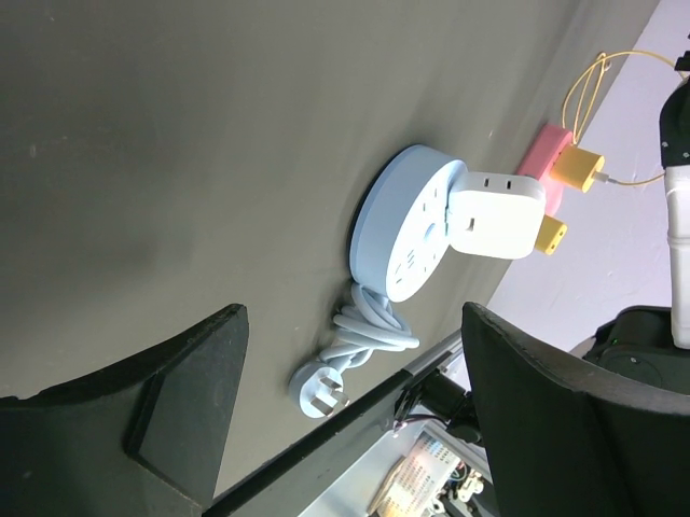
Q: Held up as a printed transparency and seen from its printed side, which side of the plug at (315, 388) would the pink socket block at (552, 139) be on, left or right?
A. right
B. left
A: A
Q: If a vertical line swept across the image from right to left, which would it hit last: the plug or the pink socket block at (552, 139)?
A. the pink socket block
B. the plug
A: B
Q: Rebuilding this photo as paper cutout layers, should the plug be placed behind the pink socket block at (552, 139)?
A. yes
B. no
A: B
